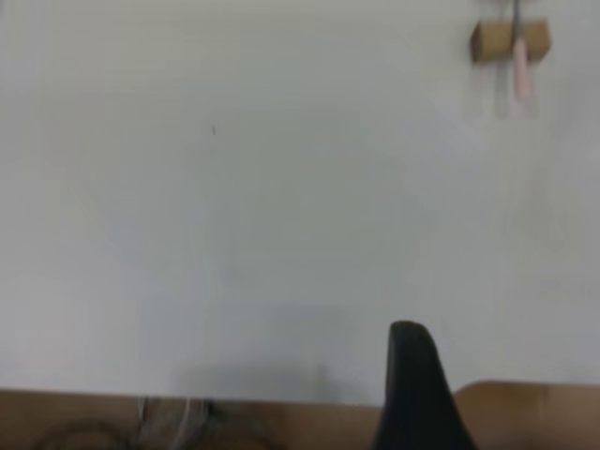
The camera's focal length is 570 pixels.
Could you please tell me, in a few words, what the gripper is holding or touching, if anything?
Nothing
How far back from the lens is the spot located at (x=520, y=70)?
0.478 meters
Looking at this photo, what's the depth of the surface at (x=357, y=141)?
0.512 meters
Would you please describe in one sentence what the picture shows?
A blurry view of a mostly empty pale surface, with a small brown block and a thin item with a pink end near the top right, and a dark gripper finger at the bottom.
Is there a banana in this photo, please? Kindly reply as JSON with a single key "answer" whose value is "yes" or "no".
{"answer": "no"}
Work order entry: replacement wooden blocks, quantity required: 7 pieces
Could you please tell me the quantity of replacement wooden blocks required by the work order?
The work order requires 7 pieces.
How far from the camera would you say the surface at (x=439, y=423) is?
0.086 meters
